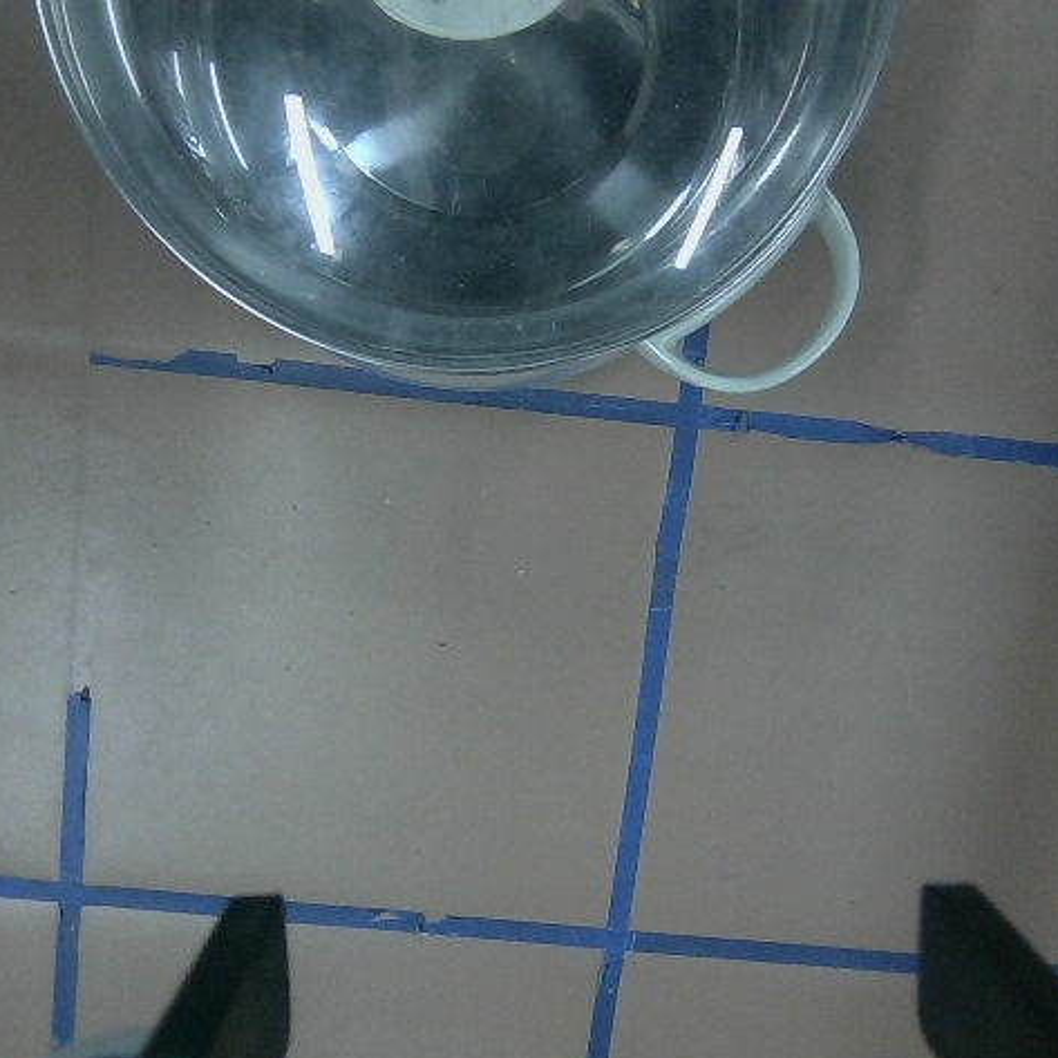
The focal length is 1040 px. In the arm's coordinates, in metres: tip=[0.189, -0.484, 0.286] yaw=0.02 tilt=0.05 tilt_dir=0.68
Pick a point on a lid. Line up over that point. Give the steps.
Lid: pixel (486, 189)
Going straight down, the gripper lands at: (524, 616)
Gap right in the image ≈ -0.012 m
Gap up in the image ≈ 0.170 m
Image right, in the arm's axes = (cos(yaw), sin(yaw)) = (cos(0.02), sin(0.02)) = (1.000, 0.020)
Image up, in the arm's axes = (-sin(yaw), cos(yaw)) = (-0.020, 1.000)
Move = gap right × image right + gap up × image up = -0.012 × (1.000, 0.020) + 0.170 × (-0.020, 1.000) = (-0.015, 0.170) m
Target = tip + move = (0.189, -0.484) + (-0.015, 0.170) = (0.174, -0.314) m
Length of the move = √((-0.015)² + 0.170²) = 0.171 m
Lined up before moving (within 0.02 m)? 0.171 ≥ 0.02, so no
